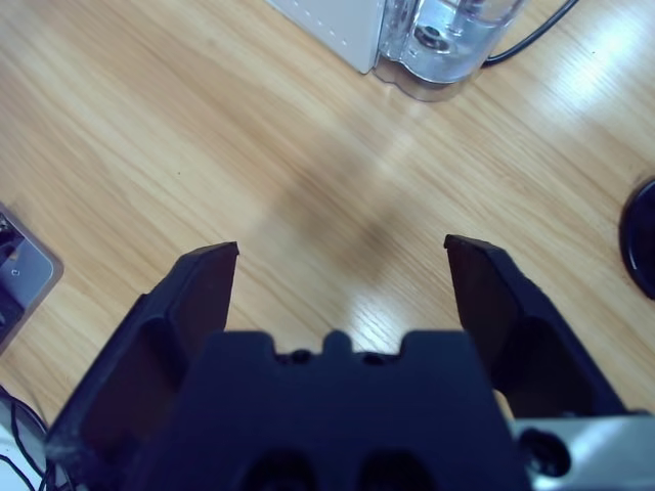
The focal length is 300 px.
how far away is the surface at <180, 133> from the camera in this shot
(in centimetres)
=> Depth: 24.2 cm.
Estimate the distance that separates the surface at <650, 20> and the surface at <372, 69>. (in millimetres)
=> Approximately 258 mm.
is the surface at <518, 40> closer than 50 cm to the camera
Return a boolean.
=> True
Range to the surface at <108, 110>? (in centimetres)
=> The surface at <108, 110> sits about 24.2 cm away.
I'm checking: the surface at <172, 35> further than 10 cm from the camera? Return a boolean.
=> True
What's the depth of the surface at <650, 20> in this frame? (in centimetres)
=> Maybe 24.6 cm.
